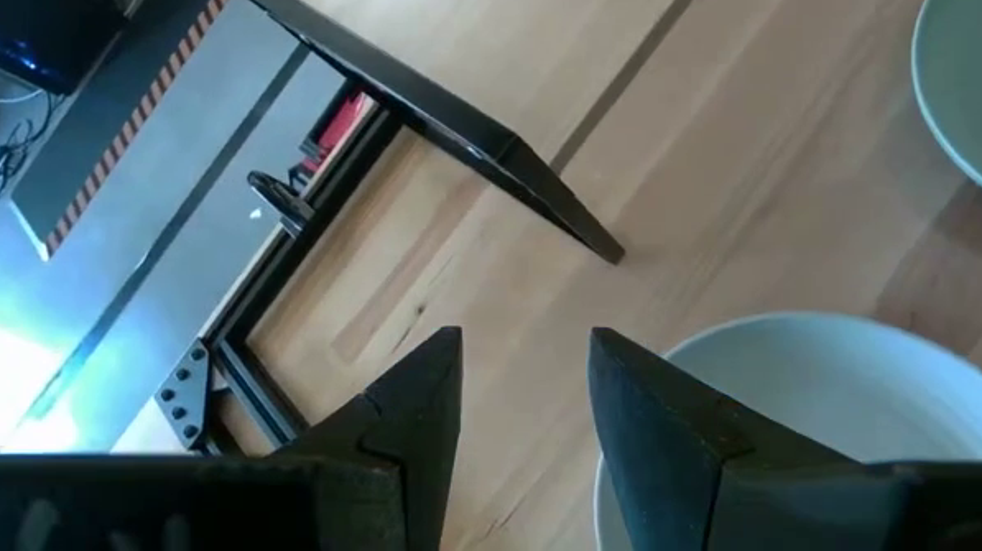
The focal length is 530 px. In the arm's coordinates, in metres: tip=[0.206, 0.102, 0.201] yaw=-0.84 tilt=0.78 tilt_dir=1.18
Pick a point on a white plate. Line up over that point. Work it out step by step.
White plate: pixel (866, 387)
Where the gripper would land: (654, 409)
Offset right in the image ~ 0.101 m
Offset up in the image ~ 0.008 m
Image right, in the arm's axes = (cos(yaw), sin(yaw)) = (cos(-0.84), sin(-0.84)) = (0.667, -0.745)
Image up, in the arm's axes = (-sin(yaw), cos(yaw)) = (0.745, 0.667)
Move = offset right * image right + offset up * image up = 0.101 * (0.667, -0.745) + 0.008 * (0.745, 0.667) = (0.073, -0.070) m
New position = tip + move = (0.206, 0.102) + (0.073, -0.070) = (0.279, 0.032) m
Length of the move = sqrt(0.073**2 + (-0.070)**2) = 0.101 m
Lined up to begin with (within 0.02 m)? 0.101 >= 0.02, so no
